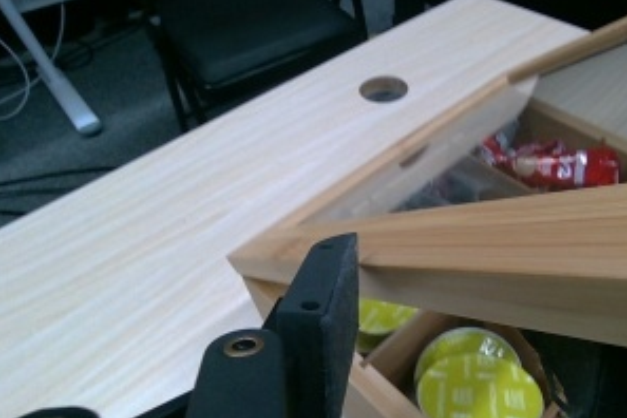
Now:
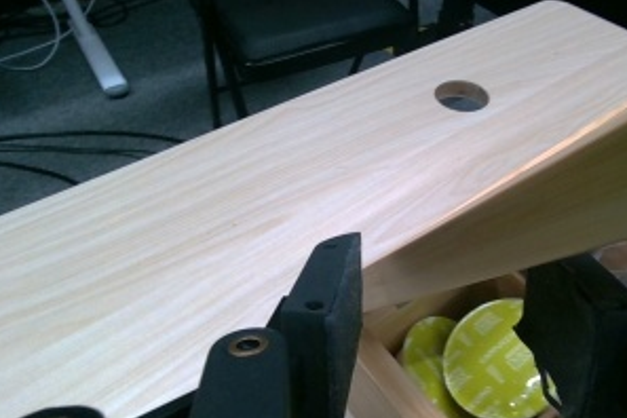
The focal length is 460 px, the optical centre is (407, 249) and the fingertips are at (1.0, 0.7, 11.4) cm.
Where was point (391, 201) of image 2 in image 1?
[321, 186]
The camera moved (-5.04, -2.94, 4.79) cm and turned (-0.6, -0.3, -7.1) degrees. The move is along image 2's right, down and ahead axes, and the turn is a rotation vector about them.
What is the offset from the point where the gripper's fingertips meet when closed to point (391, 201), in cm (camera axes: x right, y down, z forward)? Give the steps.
Same point in image 1: (321, 186)
Lens distortion: small
Without the rotation = (321, 186) rotated by (0.6, 0.3, 7.1) degrees = (332, 171)
Disparity in x = 332 − 391 = -59 px
Pixels from centre = 332 − 407 = -75 px
Depth = (focal length × move right − pixels from centre × move ahead) / disparity = (460 × (-5.04) − (-75) × 4.79) / (-59) = (-2318.4 − (-359.25)) / (-59) = -1959.15 / (-59) = 33.2 cm
Right of the camera = (x − centre x) × depth / focal length = (391 − 407) × 33.2 / 460 = -1.2 cm
Down from the camera = (y − centre y) × depth / focal length = (201 − 249) × 33.2 / 460 = -3.5 cm
Offset = (right, down, depth) − fingertips = (-1.2, -3.5, 33.2) − (1.0, 0.7, 11.4) = (-2.2, -4.2, 21.8) cm
Would closing now pinch that exact spot? no
